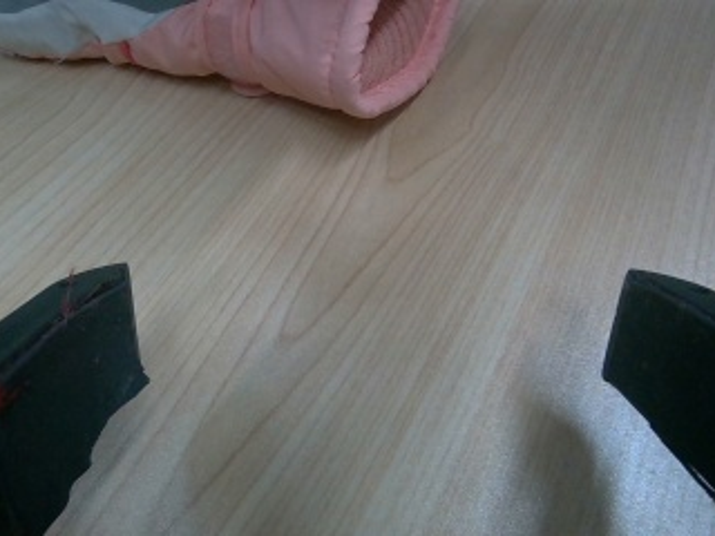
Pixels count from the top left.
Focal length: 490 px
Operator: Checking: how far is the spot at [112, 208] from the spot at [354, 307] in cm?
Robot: Approximately 8.3 centimetres.
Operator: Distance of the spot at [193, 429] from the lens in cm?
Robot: Approximately 10.7 centimetres.
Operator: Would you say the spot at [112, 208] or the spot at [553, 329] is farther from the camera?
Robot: The spot at [112, 208].
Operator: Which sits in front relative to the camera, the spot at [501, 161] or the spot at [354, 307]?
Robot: The spot at [354, 307].
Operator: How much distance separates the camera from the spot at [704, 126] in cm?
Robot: Approximately 15.3 centimetres.
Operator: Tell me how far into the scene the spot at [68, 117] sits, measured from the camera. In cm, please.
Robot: Approximately 17.2 centimetres.
